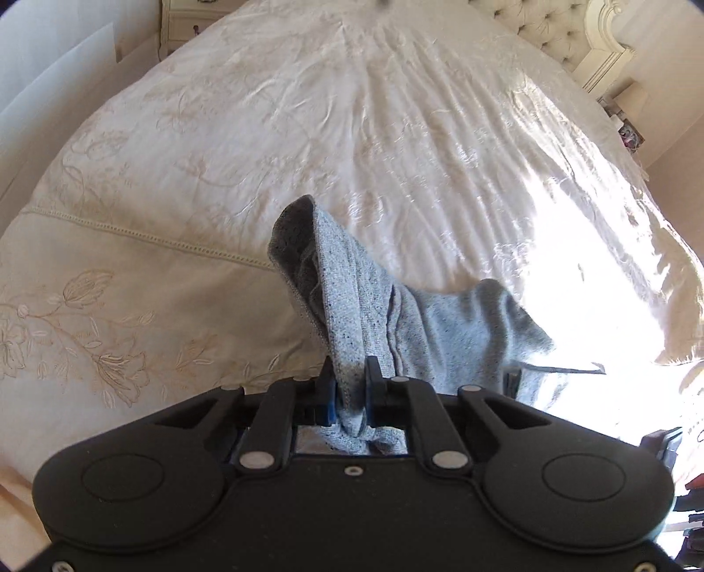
Can you tell how far the headboard at (549,39) is from the camera?
Around 1.076 m.

At what distance from the camera does the spot at pixel (533,391) appear?
Estimated at 0.322 m.

Find the depth of the spot at pixel (171,133).
Close to 0.339 m.

Has the bed at (396,131) got more than 0.6 m of space between it and the camera?
No

I'd like the distance from the camera to the spot at pixel (455,97).
It's 0.614 m away.

